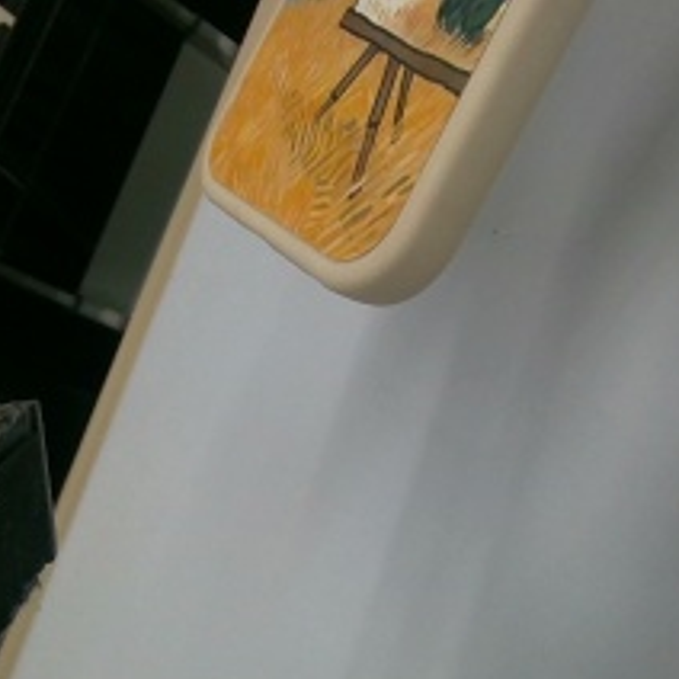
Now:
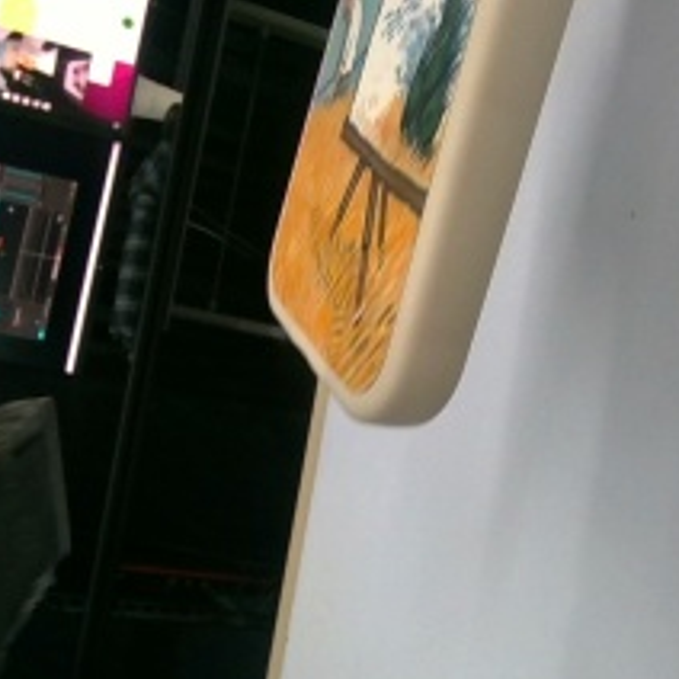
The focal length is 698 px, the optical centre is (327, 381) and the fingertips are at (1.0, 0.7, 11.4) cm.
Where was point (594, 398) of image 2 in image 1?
[434, 382]
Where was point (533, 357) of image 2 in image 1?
[377, 338]
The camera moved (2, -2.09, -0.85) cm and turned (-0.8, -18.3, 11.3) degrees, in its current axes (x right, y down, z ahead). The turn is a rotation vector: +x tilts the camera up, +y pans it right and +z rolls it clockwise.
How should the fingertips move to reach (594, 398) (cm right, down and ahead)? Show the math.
Match in image 1: (434, 382)
Lens distortion: small
With the camera's turn undone = (434, 382) rotated by (0.8, 18.3, -11.3) degrees = (678, 325)
Disparity in x = 678 - 594 = 84 px
Pixels from centre = 678 - 327 = 351 px
Depth = (focal length * move right - pixels from centre * move ahead) / disparity = (698 * 2 - 351 * (-0.85)) / 84 = (1396 - (-298.35)) / 84 = 1694.35 / 84 = 20.2 cm
Right of the camera = (x - centre x) * depth / focal length = (594 - 327) * 20.2 / 698 = 7.7 cm
Down from the camera = (y - centre y) * depth / focal length = (398 - 381) * 20.2 / 698 = 0.5 cm
Offset = (right, down, depth) - fingertips = (7.7, 0.5, 20.2) - (1.0, 0.7, 11.4) = (6.7, -0.2, 8.8) cm
Would closing now pinch that exact spot? no
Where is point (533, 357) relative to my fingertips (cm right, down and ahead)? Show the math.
Match in image 1: (377, 338)
Lens distortion: small
With the camera's turn undone = (377, 338) rotated by (0.8, 18.3, -11.3) degrees = (602, 292)
Disparity in x = 602 - 533 = 69 px
Pixels from centre = 602 - 327 = 275 px
Depth = (focal length * move right - pixels from centre * move ahead) / disparity = (698 * 2 - 275 * (-0.85)) / 69 = (1396 - (-233.75)) / 69 = 1629.75 / 69 = 23.6 cm
Right of the camera = (x - centre x) * depth / focal length = (533 - 327) * 23.6 / 698 = 7.0 cm
Down from the camera = (y - centre y) * depth / focal length = (357 - 381) * 23.6 / 698 = -0.8 cm
Offset = (right, down, depth) - fingertips = (7.0, -0.8, 23.6) - (1.0, 0.7, 11.4) = (6.0, -1.5, 12.2) cm
Would closing now pinch that exact spot? no
